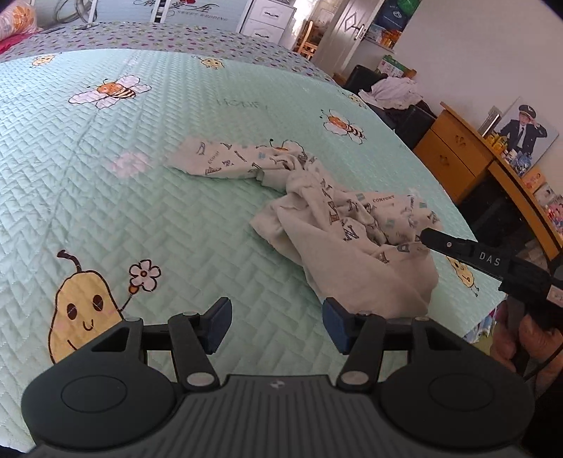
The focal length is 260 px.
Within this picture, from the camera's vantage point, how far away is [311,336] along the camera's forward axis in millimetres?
239

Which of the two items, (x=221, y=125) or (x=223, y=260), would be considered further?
(x=221, y=125)

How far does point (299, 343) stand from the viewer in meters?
0.23

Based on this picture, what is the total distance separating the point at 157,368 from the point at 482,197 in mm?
1466

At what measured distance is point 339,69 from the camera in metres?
2.24

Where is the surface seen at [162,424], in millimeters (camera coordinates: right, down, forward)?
(-25, 41, 43)

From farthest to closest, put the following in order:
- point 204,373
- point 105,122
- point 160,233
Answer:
point 105,122
point 160,233
point 204,373

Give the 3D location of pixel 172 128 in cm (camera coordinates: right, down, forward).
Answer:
(-16.7, -17.9, 37.0)

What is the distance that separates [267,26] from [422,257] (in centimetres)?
250.1

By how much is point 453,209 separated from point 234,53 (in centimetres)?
96.1

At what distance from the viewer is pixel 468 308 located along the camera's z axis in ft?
1.17

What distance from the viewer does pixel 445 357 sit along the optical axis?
6.1cm

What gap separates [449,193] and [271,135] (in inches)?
46.08

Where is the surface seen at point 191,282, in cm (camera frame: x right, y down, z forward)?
(-7.8, 3.9, 23.0)

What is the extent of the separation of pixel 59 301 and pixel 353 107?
962 millimetres

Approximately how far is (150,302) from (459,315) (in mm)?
433

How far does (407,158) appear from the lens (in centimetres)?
70.9

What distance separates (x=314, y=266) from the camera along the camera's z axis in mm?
238

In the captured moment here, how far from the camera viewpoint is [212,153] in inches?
13.88

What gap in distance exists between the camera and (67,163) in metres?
0.25

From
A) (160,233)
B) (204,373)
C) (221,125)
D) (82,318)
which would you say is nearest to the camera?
(204,373)

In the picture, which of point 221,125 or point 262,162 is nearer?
point 262,162
